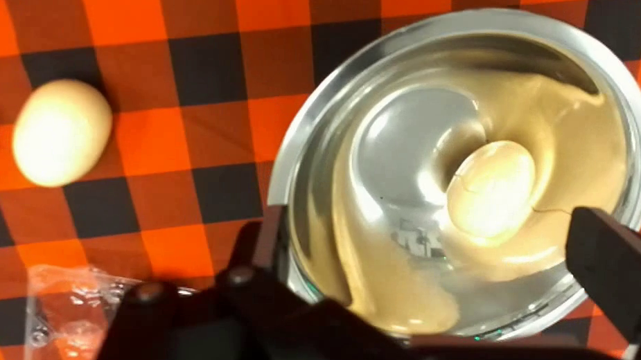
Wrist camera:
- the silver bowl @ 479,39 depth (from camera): 9 in
